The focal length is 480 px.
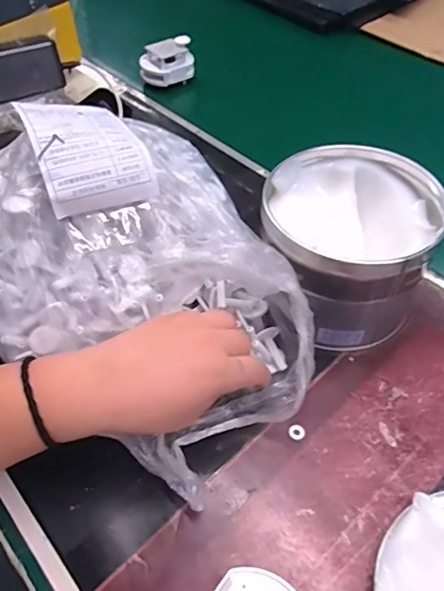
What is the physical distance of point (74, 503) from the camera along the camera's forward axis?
30.8cm

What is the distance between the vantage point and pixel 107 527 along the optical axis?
30.2 cm

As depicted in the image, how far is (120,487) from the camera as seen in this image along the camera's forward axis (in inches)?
12.45

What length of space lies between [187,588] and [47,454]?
0.13 metres

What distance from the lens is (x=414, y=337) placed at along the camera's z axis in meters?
0.39

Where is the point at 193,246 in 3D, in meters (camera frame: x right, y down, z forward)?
(-0.019, -0.033, 0.325)

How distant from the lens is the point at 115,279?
0.33 metres

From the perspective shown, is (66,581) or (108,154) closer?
(66,581)

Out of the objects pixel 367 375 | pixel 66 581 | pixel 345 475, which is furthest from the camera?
pixel 367 375

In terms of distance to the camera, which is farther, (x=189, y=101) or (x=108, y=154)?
(x=189, y=101)

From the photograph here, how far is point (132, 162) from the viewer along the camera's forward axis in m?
0.33

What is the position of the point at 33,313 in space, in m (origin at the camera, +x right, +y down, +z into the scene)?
(-0.129, 0.012, 0.322)

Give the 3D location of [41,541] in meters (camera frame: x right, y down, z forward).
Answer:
(-0.114, 0.154, 0.295)

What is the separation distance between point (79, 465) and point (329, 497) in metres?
0.17

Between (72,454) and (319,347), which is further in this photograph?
(319,347)

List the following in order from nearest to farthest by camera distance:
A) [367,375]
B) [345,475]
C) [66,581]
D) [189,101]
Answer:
[66,581] < [345,475] < [367,375] < [189,101]

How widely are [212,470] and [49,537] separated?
11.1cm

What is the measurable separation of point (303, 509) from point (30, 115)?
320 millimetres

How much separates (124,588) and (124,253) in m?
0.21

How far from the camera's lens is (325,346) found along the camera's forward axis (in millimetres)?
379

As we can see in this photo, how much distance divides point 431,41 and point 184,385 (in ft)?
2.25

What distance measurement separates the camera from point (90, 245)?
323mm

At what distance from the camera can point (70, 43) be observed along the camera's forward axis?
2.015 feet
